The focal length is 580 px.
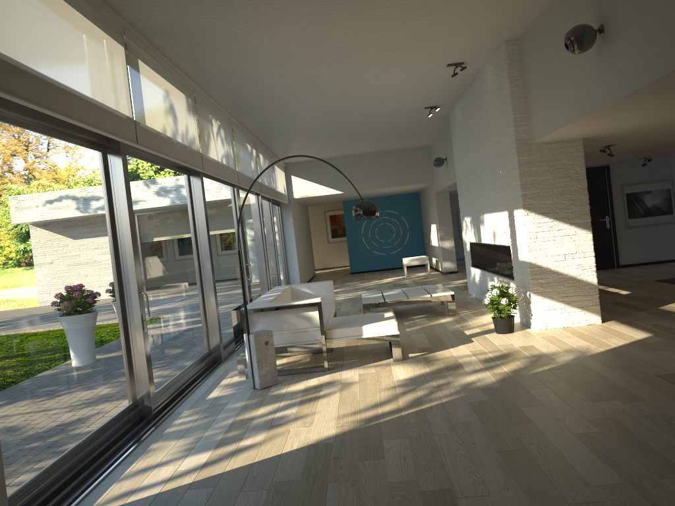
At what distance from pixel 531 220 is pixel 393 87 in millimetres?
2642

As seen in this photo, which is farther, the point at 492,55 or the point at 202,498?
the point at 492,55

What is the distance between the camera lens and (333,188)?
13.9 meters

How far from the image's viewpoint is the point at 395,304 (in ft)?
25.5

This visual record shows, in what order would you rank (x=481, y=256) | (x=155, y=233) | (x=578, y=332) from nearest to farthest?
(x=155, y=233) → (x=578, y=332) → (x=481, y=256)

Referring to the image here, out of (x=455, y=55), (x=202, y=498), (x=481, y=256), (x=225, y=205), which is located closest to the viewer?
(x=202, y=498)

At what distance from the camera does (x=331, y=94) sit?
298 inches

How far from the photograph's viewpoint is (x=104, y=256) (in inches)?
167

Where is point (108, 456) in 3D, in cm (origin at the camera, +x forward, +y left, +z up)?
(374, 147, -135)

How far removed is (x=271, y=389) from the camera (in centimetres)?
495

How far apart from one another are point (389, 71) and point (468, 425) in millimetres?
4481

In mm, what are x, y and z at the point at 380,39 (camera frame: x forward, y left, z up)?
(5606, -414, 1973)

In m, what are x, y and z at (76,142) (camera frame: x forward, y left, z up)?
(3.98, 1.78, 0.70)

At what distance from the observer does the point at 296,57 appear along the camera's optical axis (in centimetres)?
586

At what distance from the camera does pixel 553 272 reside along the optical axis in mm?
6128

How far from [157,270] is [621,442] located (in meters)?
3.71

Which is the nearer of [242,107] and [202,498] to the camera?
[202,498]

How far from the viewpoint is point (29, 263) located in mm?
3276

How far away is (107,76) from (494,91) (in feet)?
14.3

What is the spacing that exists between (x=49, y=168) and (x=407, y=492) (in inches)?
110

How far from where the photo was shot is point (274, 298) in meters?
6.13

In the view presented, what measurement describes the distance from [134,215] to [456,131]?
6.07 meters

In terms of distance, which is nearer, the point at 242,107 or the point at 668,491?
the point at 668,491
